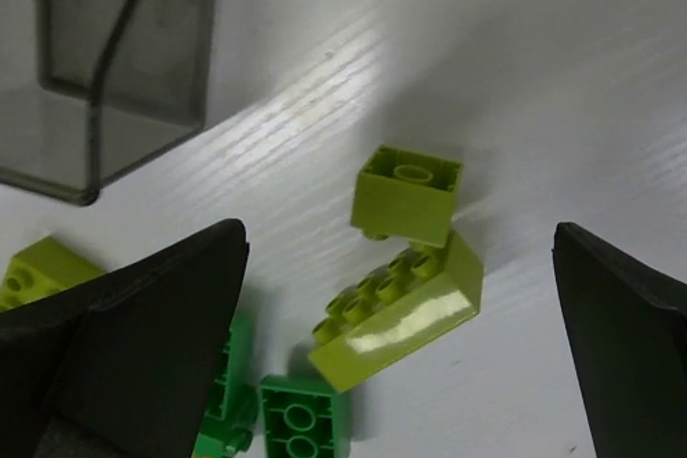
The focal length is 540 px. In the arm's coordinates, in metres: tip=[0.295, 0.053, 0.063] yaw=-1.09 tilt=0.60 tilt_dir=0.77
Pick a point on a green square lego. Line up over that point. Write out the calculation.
Green square lego: at (408, 190)
Spot straight below the gripper: (415, 203)
Error right in the picture: about -0.002 m
Error up in the picture: about 0.005 m
Picture right, in the arm's axes = (cos(yaw), sin(yaw)) = (cos(-1.09), sin(-1.09)) = (0.462, -0.887)
Picture up, in the arm's axes = (-sin(yaw), cos(yaw)) = (0.887, 0.462)
Move = error right * picture right + error up * picture up = -0.002 * (0.462, -0.887) + 0.005 * (0.887, 0.462) = (0.004, 0.004) m
New position = tip + move = (0.295, 0.053) + (0.004, 0.004) = (0.299, 0.057) m
Length of the move = sqrt(0.004^2 + 0.004^2) = 0.006 m
Already lined up (within 0.02 m)? 0.006 < 0.02, so yes
